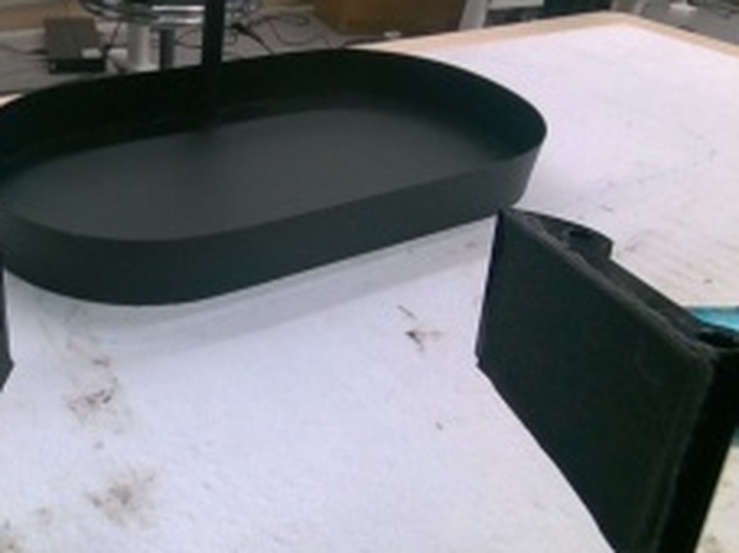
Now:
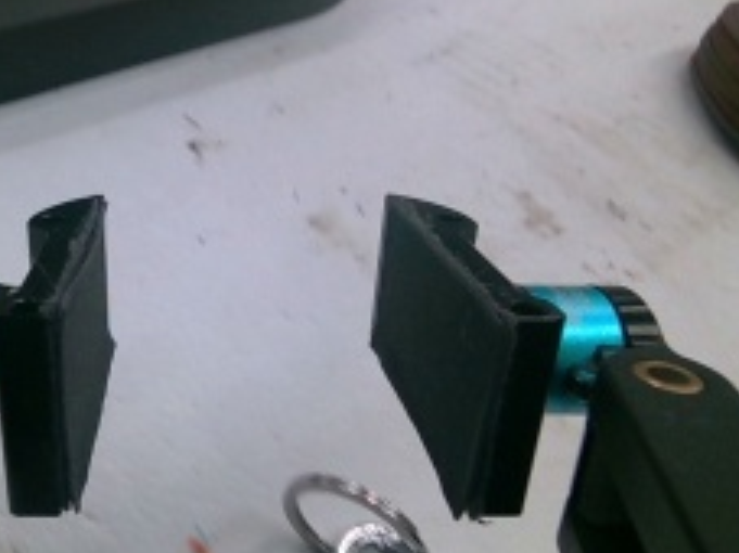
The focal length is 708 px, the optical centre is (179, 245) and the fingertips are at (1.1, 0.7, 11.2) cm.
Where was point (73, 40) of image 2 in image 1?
[299, 236]
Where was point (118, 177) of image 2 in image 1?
[350, 362]
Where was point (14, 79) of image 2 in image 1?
[247, 269]
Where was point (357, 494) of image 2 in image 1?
out of view
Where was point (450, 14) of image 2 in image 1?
[626, 213]
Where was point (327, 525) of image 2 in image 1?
out of view
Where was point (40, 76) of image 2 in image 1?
[268, 266]
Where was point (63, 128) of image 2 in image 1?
[291, 314]
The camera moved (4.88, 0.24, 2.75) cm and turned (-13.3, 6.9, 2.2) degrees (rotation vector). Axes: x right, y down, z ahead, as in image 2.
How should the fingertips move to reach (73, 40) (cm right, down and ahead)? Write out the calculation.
In image 1: (299, 236)
Lens distortion: small
Without the rotation = (299, 236) rotated by (13.3, -6.9, -2.2) degrees = (211, 66)
Parallax in x = 211 - 73 = 138 px
Pixels from centre = 211 - 179 = 32 px
Depth = (focal length · move right - pixels from centre · move ahead) / parallax = (708 · 4.88 - 32 · 2.75) / 138 = (3455.04 - 88) / 138 = 3367.04 / 138 = 24.4 cm
Right of the camera = (x - centre x) · depth / focal length = (73 - 179) · 24.4 / 708 = -3.7 cm
Down from the camera = (y - centre y) · depth / focal length = (40 - 245) · 24.4 / 708 = -7.1 cm
Offset = (right, down, depth) - fingertips = (-3.7, -7.1, 24.4) - (1.1, 0.7, 11.2) = (-4.8, -7.8, 13.2) cm
If I closed now, would that point be between the fingertips? no
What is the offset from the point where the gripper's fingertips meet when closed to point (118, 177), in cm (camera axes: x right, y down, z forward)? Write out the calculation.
In image 1: (350, 362)
Lens distortion: small
Without the rotation = (350, 362) rotated by (13.3, -6.9, -2.2) degrees = (261, 191)
Parallax in x = 261 - 118 = 143 px
Pixels from centre = 261 - 179 = 82 px
Depth = (focal length · move right - pixels from centre · move ahead) / parallax = (708 · 4.88 - 82 · 2.75) / 143 = (3455.04 - 225.5) / 143 = 3229.54 / 143 = 22.6 cm
Right of the camera = (x - centre x) · depth / focal length = (118 - 179) · 22.6 / 708 = -1.9 cm
Down from the camera = (y - centre y) · depth / focal length = (177 - 245) · 22.6 / 708 = -2.2 cm
Offset = (right, down, depth) - fingertips = (-1.9, -2.2, 22.6) - (1.1, 0.7, 11.2) = (-3.0, -2.9, 11.4) cm
If I closed now, would that point be between the fingertips? no
